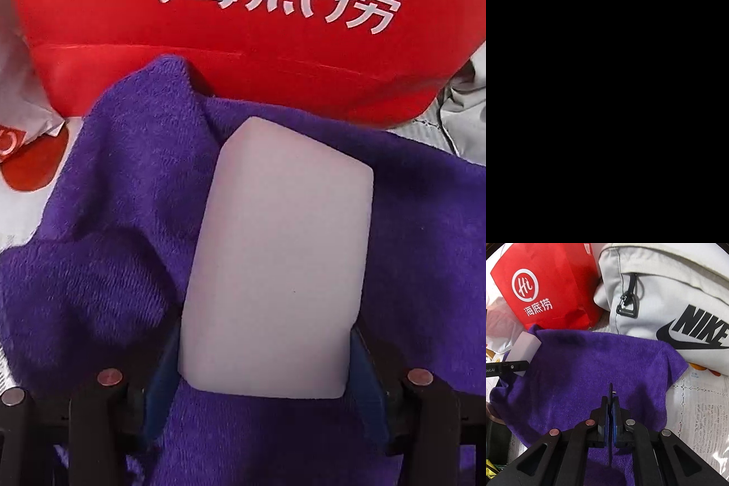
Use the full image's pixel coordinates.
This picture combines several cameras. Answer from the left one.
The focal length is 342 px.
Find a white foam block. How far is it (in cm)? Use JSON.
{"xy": [277, 261], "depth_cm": 9.4}
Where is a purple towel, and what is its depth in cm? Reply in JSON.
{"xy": [435, 239], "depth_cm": 18.5}
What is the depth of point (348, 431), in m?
0.132
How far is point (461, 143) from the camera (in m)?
0.219
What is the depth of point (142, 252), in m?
0.125
